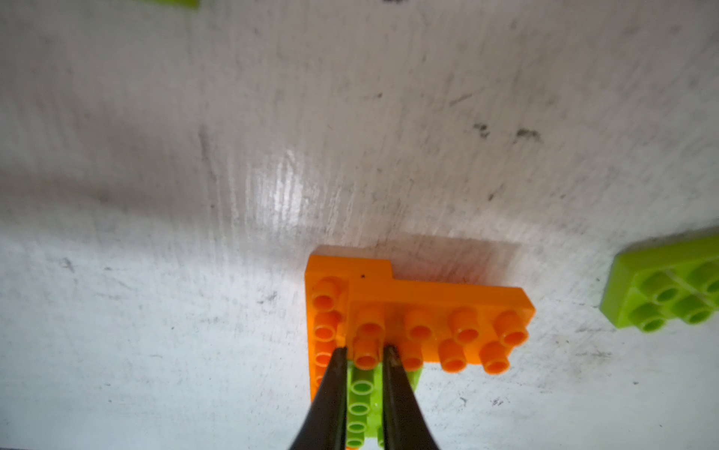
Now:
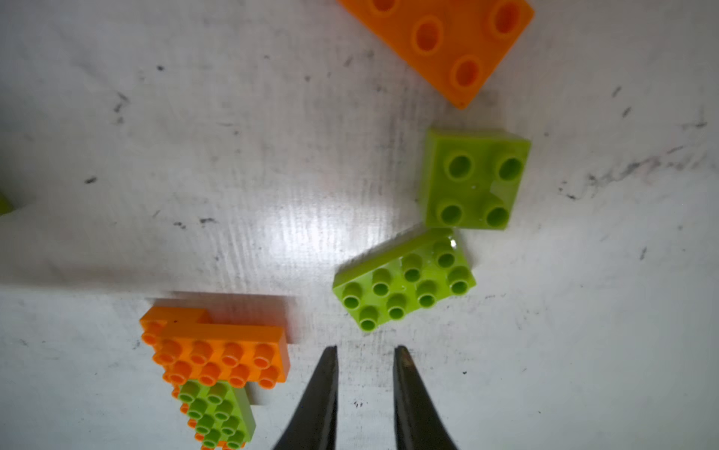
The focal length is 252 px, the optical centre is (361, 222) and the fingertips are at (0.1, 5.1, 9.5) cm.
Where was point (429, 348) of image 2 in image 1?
[628, 354]
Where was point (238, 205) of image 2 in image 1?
[592, 122]
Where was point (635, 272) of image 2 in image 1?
out of view
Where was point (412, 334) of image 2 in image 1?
[626, 338]
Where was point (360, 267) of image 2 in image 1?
[673, 251]
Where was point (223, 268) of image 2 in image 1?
[487, 213]
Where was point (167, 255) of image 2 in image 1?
[421, 174]
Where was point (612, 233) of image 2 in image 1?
out of view
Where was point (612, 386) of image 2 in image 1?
out of view
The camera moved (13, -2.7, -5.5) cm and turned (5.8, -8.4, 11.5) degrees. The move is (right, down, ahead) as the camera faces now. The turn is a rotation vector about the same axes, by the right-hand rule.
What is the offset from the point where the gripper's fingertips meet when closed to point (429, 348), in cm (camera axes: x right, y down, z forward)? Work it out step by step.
In image 1: (628, 354)
Lens distortion: small
With the camera's turn undone = (628, 354) rotated by (-5.8, 8.4, -11.5) degrees = (774, 344)
Disparity in x = 774 − 429 = 345 px
Pixels from centre = 774 − 361 = 413 px
Depth = (focal length × move right − pixels from centre × move ahead) ÷ disparity = (252 × 13 − 413 × (-5.5)) ÷ 345 = (3276 − (-2271.5)) ÷ 345 = 5547.5 ÷ 345 = 16.1 cm
Right of the camera ≈ 4.4 cm
Down from the camera ≈ 7.5 cm
Offset = (right, down, depth) − fingertips = (4.4, 7.5, 16.1) − (0.1, 5.1, 9.5) = (4.3, 2.4, 6.6) cm
Is that point where the fingertips would close? no
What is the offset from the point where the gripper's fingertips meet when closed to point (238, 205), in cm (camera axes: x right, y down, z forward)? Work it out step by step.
In image 1: (592, 122)
Lens distortion: small
With the camera's turn undone = (592, 122) rotated by (-5.8, 8.4, -11.5) degrees = (630, 86)
Disparity in x = 630 − 238 = 392 px
Pixels from centre = 630 − 361 = 269 px
Depth = (focal length × move right − pixels from centre × move ahead) ÷ disparity = (252 × 13 − 269 × (-5.5)) ÷ 392 = (3276 − (-1479.5)) ÷ 392 = 4755.5 ÷ 392 = 12.1 cm
Right of the camera = (x − centre x) × depth ÷ focal length = (238 − 361) × 12.1 ÷ 252 = -5.9 cm
Down from the camera = (y − centre y) × depth ÷ focal length = (205 − 222) × 12.1 ÷ 252 = -0.8 cm
Offset = (right, down, depth) − fingertips = (-5.9, -0.8, 12.1) − (0.1, 5.1, 9.5) = (-6.0, -5.9, 2.6) cm
Is that point where the fingertips would close? no
